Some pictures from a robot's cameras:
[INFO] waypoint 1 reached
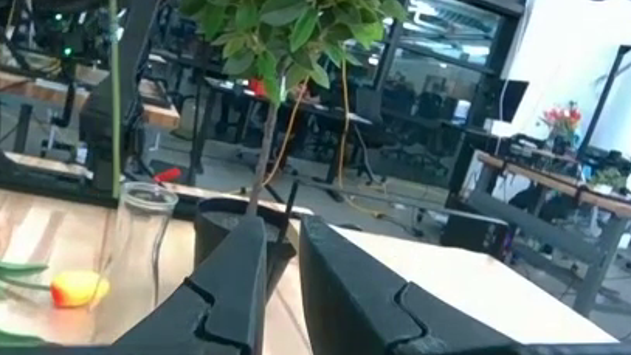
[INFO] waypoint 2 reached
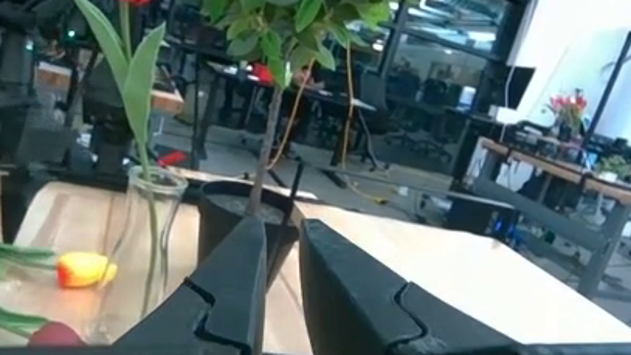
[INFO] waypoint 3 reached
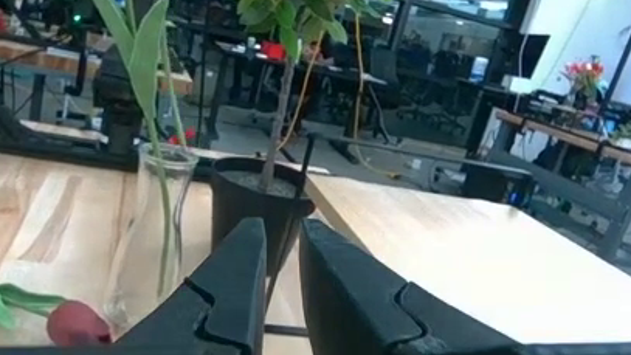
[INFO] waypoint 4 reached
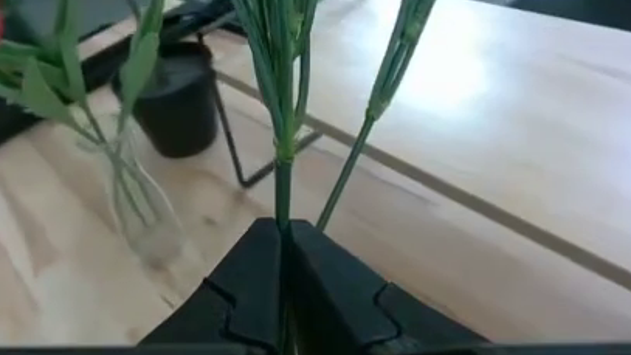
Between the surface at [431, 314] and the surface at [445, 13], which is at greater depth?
The surface at [445, 13].
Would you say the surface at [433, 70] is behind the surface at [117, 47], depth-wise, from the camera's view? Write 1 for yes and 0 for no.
0
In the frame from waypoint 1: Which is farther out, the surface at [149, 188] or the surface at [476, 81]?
The surface at [476, 81].
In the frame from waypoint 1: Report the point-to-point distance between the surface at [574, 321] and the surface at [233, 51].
Around 33.4 centimetres.
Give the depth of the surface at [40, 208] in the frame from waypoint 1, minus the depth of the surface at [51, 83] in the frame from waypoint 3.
-88.2 centimetres.
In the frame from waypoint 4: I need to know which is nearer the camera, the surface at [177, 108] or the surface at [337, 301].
The surface at [337, 301].
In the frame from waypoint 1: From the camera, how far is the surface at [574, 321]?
Around 37.5 centimetres.
